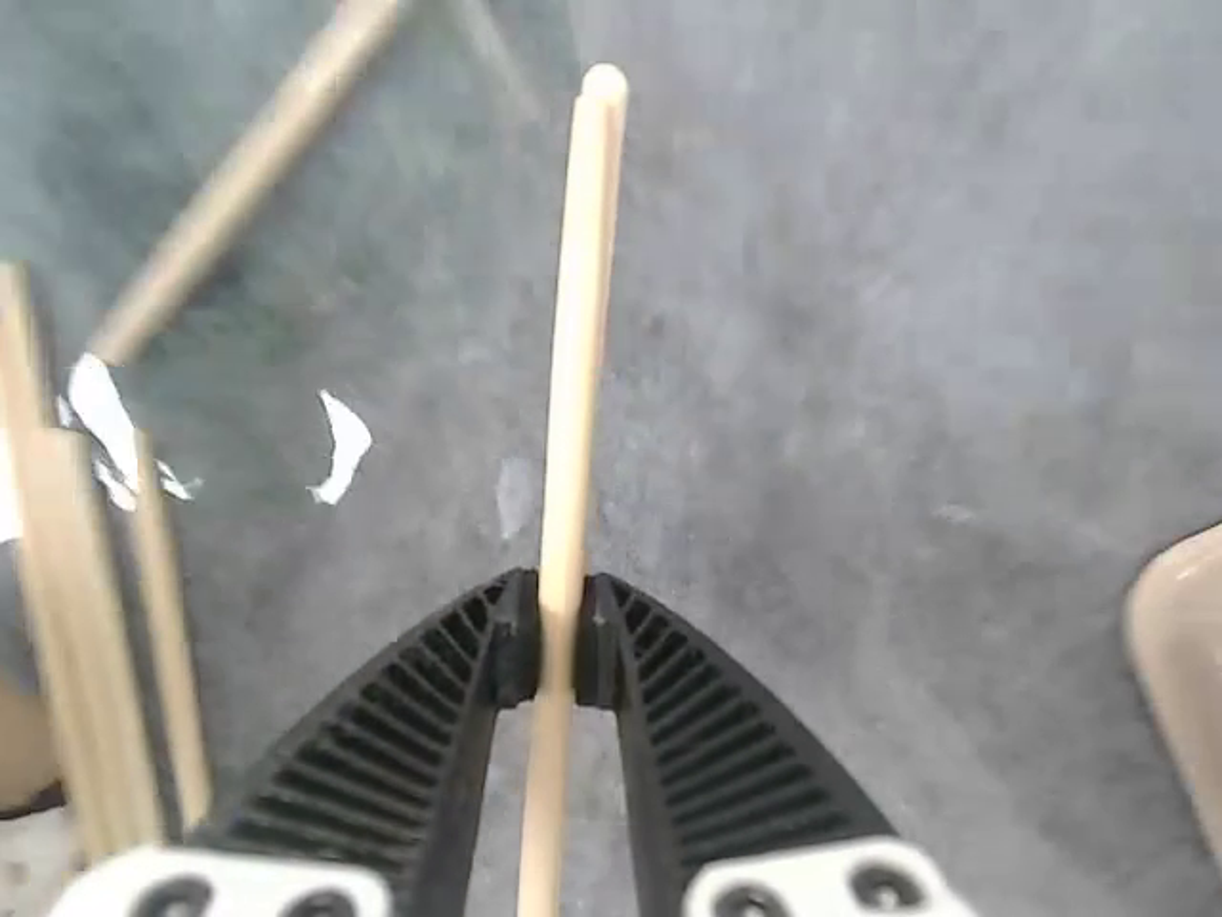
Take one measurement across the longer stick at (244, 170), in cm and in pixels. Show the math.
Real size: about 1.1 cm
Edges: (226, 157), (269, 190)
Apparent size = sqrt((269 - 226)^2 + (190 - 157)^2) = 54 px
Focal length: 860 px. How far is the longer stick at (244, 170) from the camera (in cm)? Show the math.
Depth = focal length * real size / apparent size = 860 * 1.1 / 54 = 17.5 cm
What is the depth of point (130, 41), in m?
0.175
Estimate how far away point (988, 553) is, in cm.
18.9
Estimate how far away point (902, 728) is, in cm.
19.3
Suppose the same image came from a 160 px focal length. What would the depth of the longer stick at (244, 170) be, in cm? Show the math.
Depth = focal length * real size / apparent size = 160 * 1.1 / 54 = 3.3 cm
